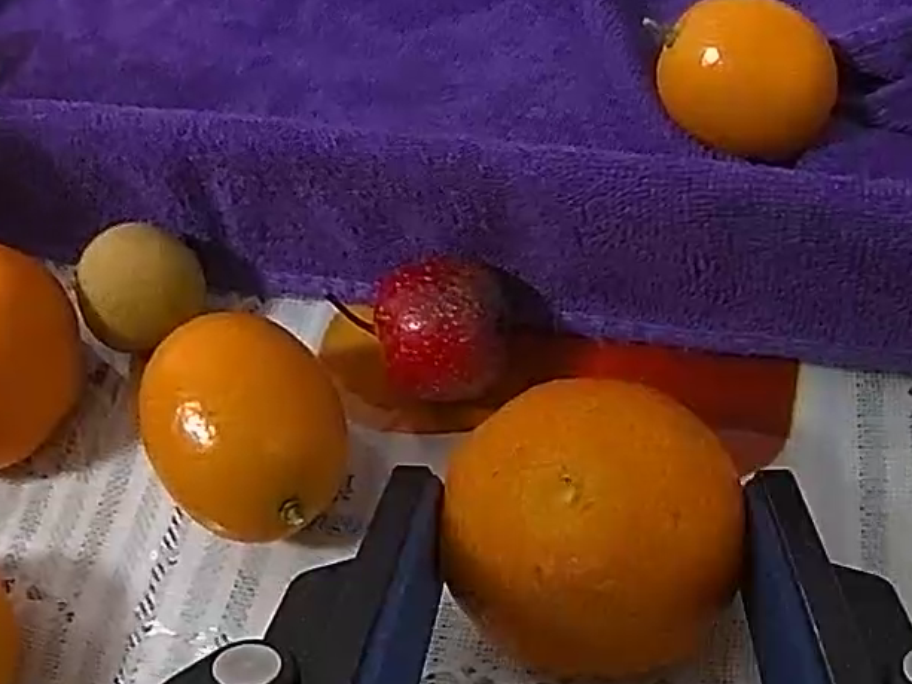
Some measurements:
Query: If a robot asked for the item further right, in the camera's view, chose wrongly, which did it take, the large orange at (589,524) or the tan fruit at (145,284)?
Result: The tan fruit.
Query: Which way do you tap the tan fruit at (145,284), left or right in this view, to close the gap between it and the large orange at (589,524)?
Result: Right.
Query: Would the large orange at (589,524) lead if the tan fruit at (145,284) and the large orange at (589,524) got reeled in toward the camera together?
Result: Yes.
